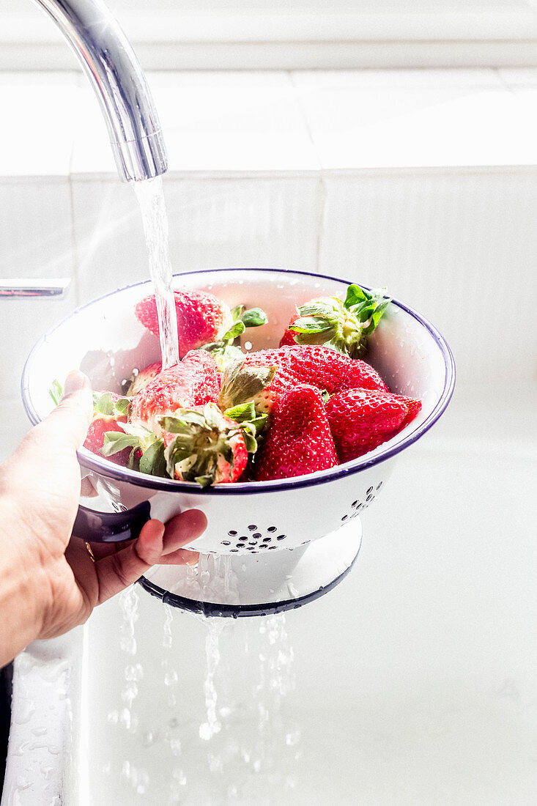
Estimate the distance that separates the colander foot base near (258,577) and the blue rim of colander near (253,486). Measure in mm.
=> 120 millimetres
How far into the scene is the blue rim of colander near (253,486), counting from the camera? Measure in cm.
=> 46.9 centimetres
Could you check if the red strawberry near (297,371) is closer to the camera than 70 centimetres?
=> Yes
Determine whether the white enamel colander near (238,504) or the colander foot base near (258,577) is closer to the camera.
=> The white enamel colander
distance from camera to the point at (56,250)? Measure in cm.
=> 71.7 centimetres
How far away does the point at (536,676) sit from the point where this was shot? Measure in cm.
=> 61.2 centimetres
